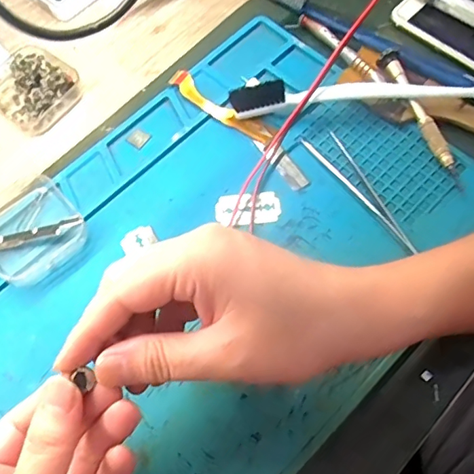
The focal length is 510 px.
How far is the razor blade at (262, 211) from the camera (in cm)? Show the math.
Edge pixels: (214, 213), (281, 206)
Actual size ~ 4.5 cm
Apparent size = sqrt((281 - 214)**2 + (213 - 206)**2) = 67 px
Depth = focal length * actual size / apparent size = 510 * 4.5 / 67 = 34.3 cm
